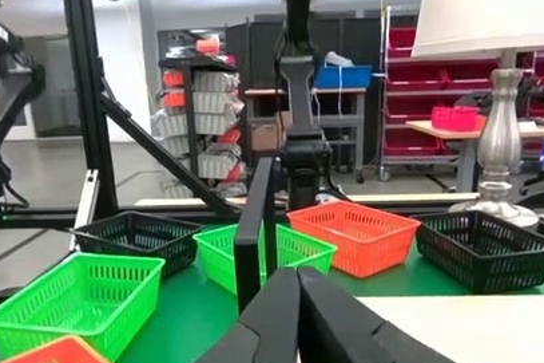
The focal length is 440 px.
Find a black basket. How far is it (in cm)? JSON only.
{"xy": [497, 257], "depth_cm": 46.0}
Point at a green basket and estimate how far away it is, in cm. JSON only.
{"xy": [91, 300], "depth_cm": 49.8}
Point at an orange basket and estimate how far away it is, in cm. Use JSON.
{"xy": [370, 245], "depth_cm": 51.7}
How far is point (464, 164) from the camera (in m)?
2.687
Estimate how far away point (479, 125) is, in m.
2.338
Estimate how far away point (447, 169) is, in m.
4.725
